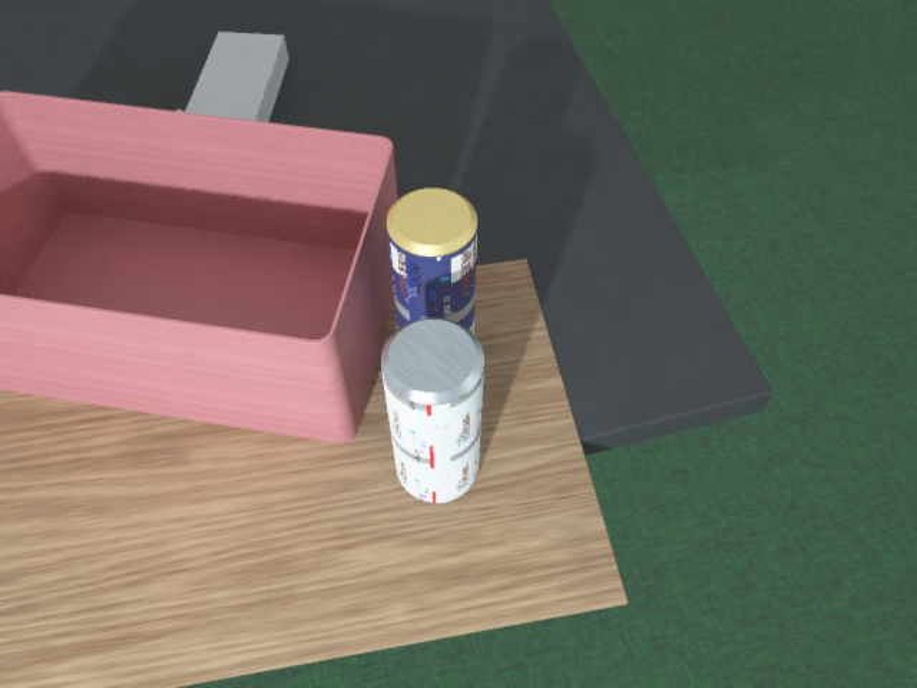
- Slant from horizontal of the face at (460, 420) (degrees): 90
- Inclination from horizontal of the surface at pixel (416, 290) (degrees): 90
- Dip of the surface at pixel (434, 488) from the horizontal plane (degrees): 90
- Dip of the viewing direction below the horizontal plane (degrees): 56
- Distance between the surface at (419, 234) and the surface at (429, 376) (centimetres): 9
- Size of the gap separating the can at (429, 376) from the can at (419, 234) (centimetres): 4
